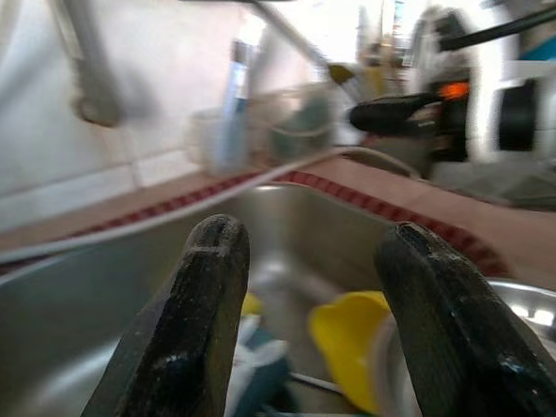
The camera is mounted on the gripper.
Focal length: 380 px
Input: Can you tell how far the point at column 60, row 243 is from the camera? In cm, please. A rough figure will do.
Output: 37
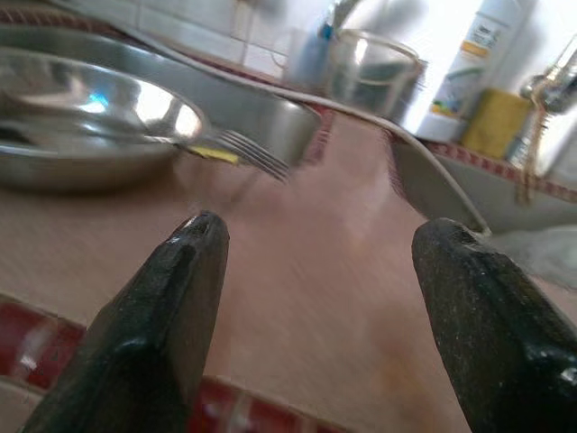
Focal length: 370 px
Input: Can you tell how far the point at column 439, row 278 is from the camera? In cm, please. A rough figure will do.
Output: 9
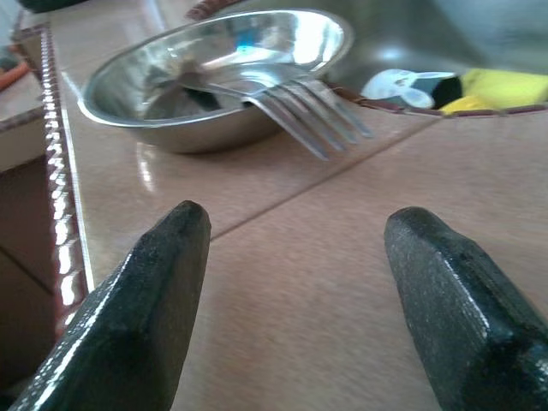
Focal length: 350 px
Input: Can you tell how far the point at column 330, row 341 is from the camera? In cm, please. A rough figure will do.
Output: 9
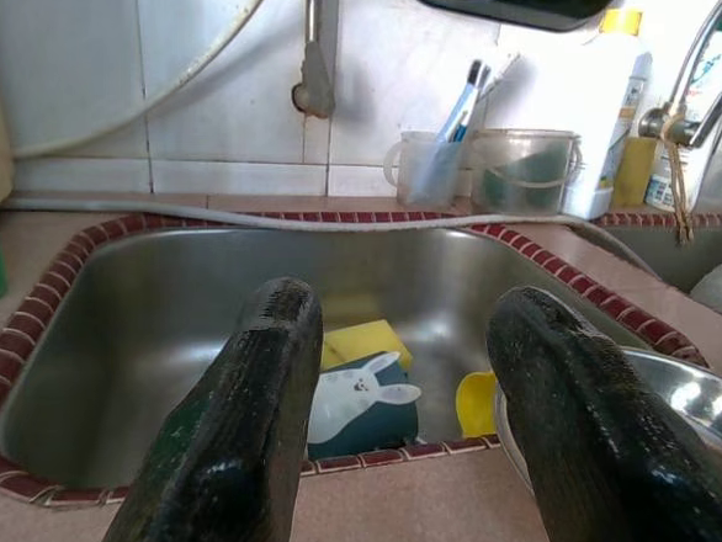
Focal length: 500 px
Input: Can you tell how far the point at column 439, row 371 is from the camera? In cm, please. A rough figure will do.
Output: 53
